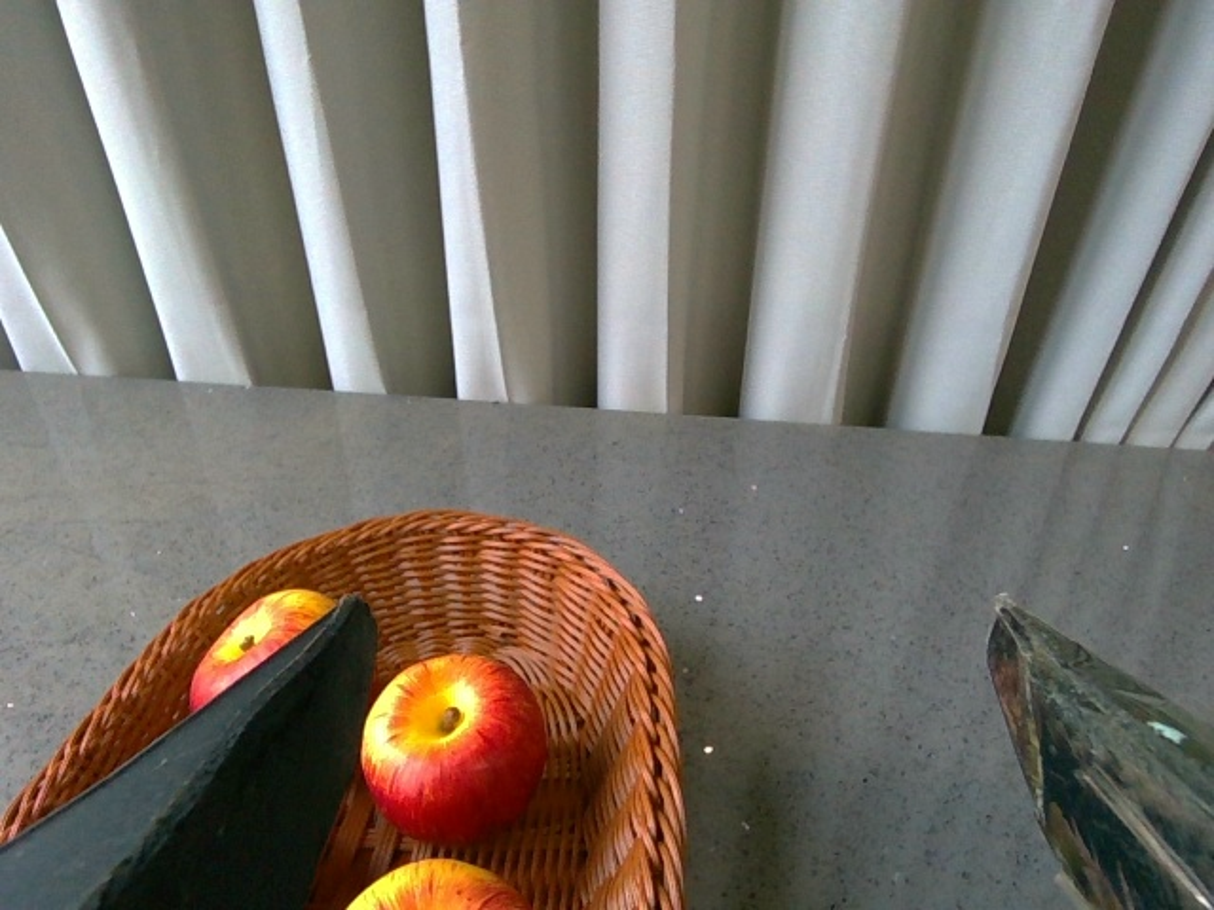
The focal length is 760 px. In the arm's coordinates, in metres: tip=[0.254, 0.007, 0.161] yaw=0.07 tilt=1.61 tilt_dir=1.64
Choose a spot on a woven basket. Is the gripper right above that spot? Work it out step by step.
Woven basket: pixel (638, 664)
Spot straight below the gripper: below the picture
Error right in the picture ≈ 0.011 m
Error up in the picture ≈ 0.165 m
Picture right, in the arm's axes = (cos(yaw), sin(yaw)) = (cos(0.07), sin(0.07)) = (0.998, 0.070)
Picture up, in the arm's axes = (-sin(yaw), cos(yaw)) = (-0.070, 0.998)
Move = error right × picture right + error up × picture up = 0.011 × (0.998, 0.070) + 0.165 × (-0.070, 0.998) = (-0.001, 0.165) m
New position = tip + move = (0.254, 0.007) + (-0.001, 0.165) = (0.253, 0.172) m
Distance to move = √((-0.001)² + 0.165²) = 0.165 m
Lined up (within 0.02 m)? 0.165 ≥ 0.02, so no
